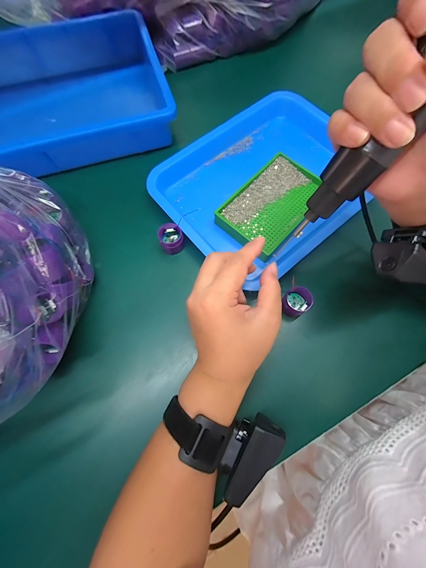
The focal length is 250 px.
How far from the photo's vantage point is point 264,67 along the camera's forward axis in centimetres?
47.8

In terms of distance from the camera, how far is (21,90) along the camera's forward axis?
1.394 feet

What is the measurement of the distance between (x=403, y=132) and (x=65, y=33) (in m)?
0.542

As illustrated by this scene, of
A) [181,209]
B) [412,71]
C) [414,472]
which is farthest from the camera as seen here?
[181,209]

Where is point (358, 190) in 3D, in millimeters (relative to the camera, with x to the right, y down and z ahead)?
(96, -61, 161)

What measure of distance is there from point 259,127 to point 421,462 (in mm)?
443

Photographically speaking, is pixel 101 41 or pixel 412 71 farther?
pixel 101 41

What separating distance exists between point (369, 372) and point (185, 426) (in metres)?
0.225

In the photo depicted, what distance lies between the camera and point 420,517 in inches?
6.23

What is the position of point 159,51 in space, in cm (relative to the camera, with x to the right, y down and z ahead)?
(-9.2, -40.0, 42.3)

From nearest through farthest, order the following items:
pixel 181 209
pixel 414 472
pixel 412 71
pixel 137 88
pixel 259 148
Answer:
pixel 412 71 < pixel 414 472 < pixel 181 209 < pixel 259 148 < pixel 137 88

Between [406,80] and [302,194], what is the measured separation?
0.707 ft

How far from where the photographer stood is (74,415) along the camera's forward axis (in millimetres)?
266

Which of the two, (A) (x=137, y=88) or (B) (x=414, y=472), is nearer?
(B) (x=414, y=472)

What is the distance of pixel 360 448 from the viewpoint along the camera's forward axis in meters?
0.218

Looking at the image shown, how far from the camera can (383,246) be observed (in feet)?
0.666

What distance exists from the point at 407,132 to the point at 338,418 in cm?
27.3

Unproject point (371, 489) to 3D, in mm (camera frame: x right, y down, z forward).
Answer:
(116, 150, 179)

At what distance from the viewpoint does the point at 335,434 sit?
10.19 inches

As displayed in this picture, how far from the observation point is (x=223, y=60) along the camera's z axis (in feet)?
1.474

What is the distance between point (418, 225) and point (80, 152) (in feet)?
1.342

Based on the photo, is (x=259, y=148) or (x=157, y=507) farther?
(x=259, y=148)

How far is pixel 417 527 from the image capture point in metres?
0.154
